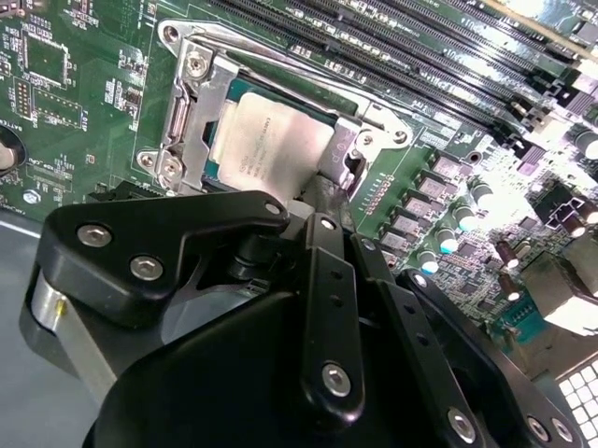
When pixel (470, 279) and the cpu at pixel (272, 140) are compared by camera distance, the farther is pixel (470, 279).
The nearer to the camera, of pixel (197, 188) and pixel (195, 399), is pixel (195, 399).
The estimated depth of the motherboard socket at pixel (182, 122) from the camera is 148 mm.
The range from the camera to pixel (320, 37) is 127 mm.
